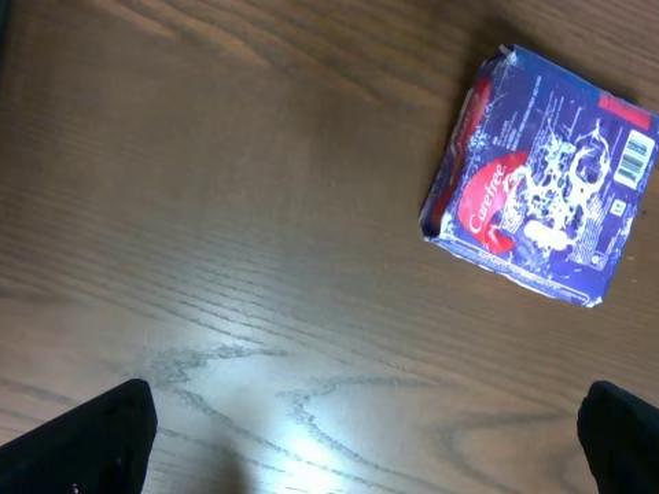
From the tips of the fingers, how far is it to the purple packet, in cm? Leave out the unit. 20.1
